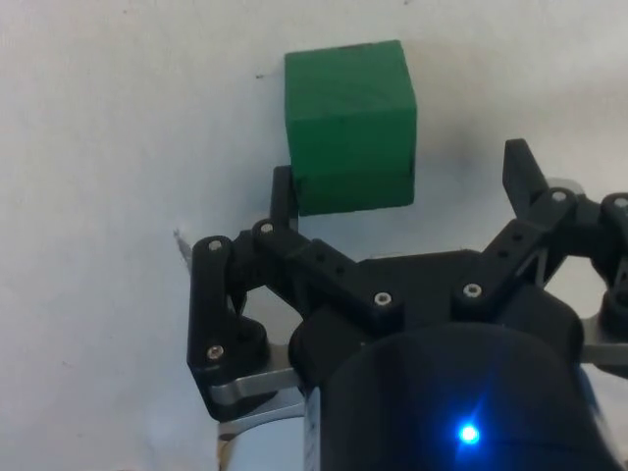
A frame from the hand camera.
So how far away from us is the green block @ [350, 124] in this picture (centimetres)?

21.8 cm

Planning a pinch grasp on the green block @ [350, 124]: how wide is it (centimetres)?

4.8 cm

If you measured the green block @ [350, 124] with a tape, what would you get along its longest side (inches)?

2.7 in

